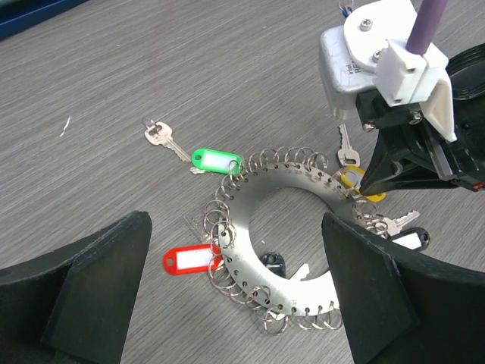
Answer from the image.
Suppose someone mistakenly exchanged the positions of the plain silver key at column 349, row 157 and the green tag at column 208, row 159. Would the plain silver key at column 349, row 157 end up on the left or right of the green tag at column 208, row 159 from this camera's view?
Left
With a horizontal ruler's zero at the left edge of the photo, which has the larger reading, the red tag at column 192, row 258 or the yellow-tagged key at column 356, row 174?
The yellow-tagged key
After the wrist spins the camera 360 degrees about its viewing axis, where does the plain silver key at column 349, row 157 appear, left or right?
Right
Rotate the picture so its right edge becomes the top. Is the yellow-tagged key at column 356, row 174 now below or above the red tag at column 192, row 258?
Above
